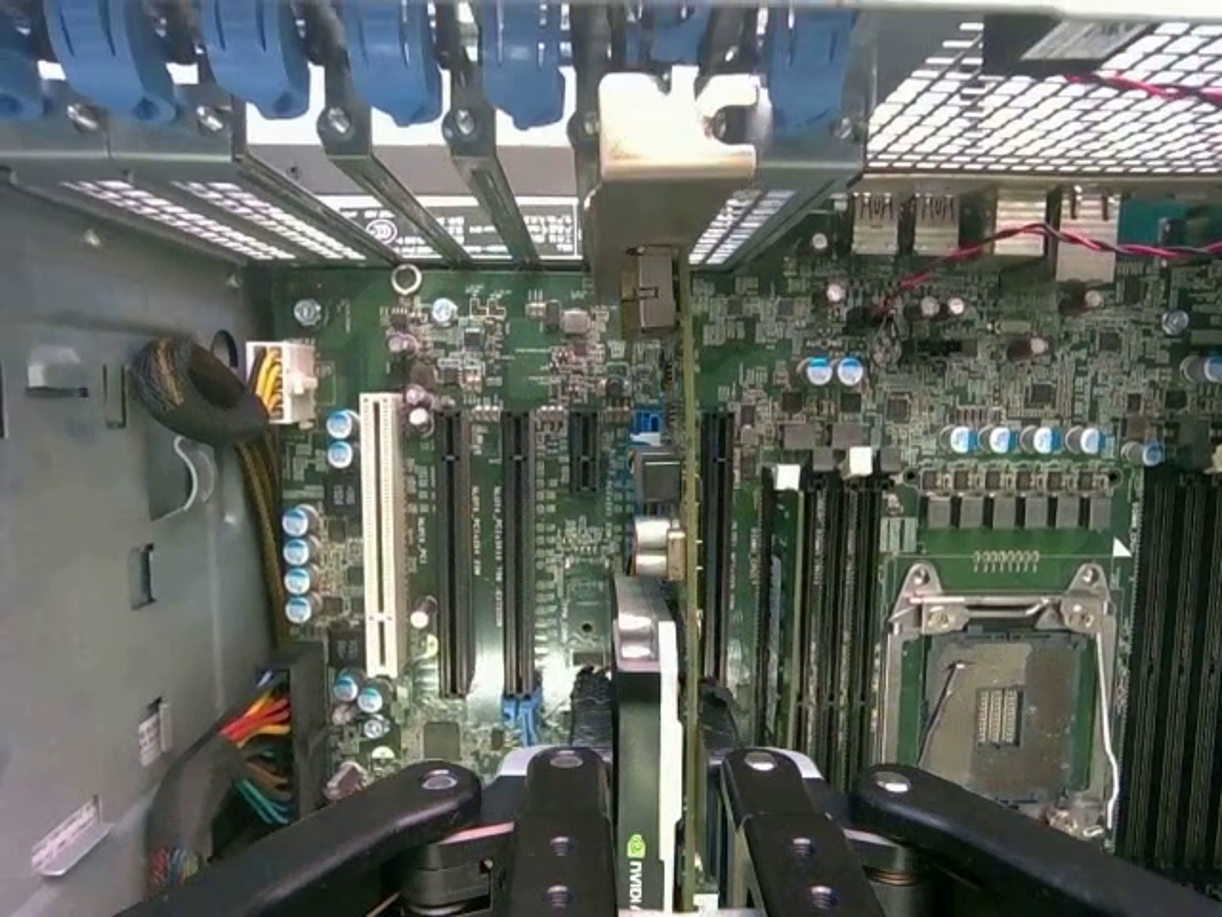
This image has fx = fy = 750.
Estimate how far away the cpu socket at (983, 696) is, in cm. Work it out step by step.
Physical span ≈ 7.1 cm
Edge pixels: (883, 696), (1110, 696)
Apparent span = 1110 - 883 = 227 px
Distance = focal length · physical span / apparent span = 750 · 7.1 / 227 = 23.5 cm
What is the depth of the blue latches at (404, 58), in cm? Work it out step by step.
Physical span ≈ 1.2 cm
Edge pixels: (353, 67), (434, 54)
Apparent span = √((434 - 353)² + (67 - 54)²) = 82 px
Distance = focal length · physical span / apparent span = 750 · 1.2 / 82 = 11.0 cm
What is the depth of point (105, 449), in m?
0.16
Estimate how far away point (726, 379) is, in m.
0.23
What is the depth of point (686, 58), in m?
0.12
